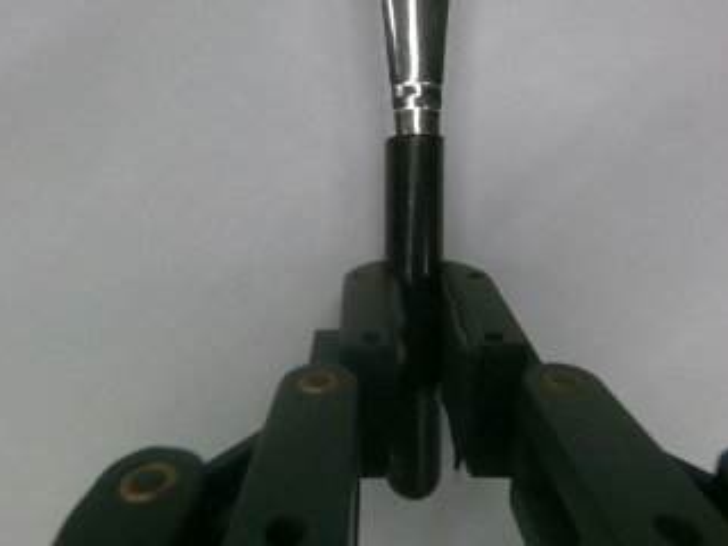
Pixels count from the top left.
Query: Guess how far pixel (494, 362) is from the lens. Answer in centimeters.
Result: roughly 7.0 centimeters
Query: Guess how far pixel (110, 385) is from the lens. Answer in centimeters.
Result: roughly 10.7 centimeters
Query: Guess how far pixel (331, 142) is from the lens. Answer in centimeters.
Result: roughly 11.0 centimeters
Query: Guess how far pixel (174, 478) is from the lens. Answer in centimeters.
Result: roughly 5.6 centimeters
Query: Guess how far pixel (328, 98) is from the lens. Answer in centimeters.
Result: roughly 11.0 centimeters
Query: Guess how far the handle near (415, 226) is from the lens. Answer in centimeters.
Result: roughly 8.4 centimeters
